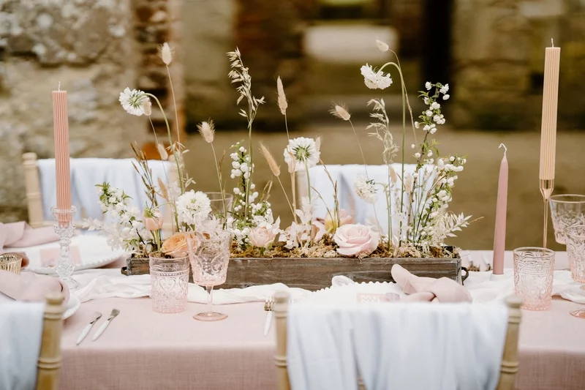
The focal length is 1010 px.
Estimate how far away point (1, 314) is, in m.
1.665
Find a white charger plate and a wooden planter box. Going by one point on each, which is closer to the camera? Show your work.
White charger plate: pixel (87, 253), depth ≈ 239.8 cm
Wooden planter box: pixel (321, 272), depth ≈ 212.7 cm
Depths: 212.7 < 239.8
Closer to the camera: wooden planter box
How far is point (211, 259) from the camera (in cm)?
199.6
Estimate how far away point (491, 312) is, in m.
1.641
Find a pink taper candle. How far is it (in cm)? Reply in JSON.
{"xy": [501, 216], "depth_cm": 216.6}
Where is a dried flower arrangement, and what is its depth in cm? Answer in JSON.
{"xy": [298, 155], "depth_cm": 213.2}
